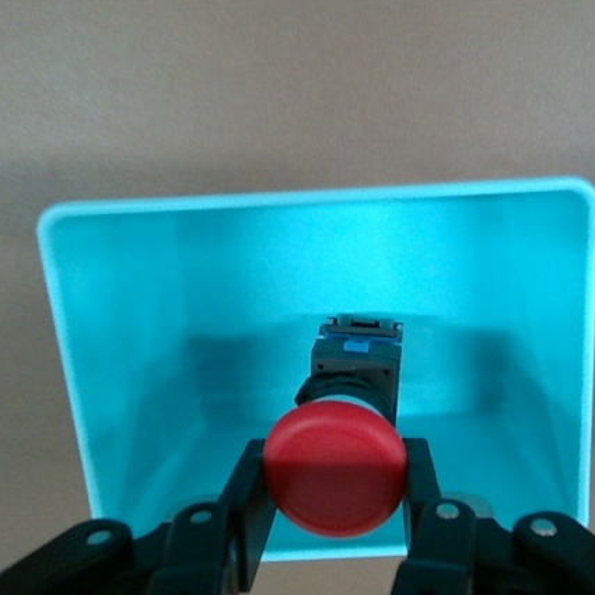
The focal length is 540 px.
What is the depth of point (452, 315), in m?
0.22
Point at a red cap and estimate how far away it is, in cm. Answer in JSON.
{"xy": [332, 455], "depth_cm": 14.1}
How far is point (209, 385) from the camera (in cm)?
22.1
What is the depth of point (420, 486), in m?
0.13
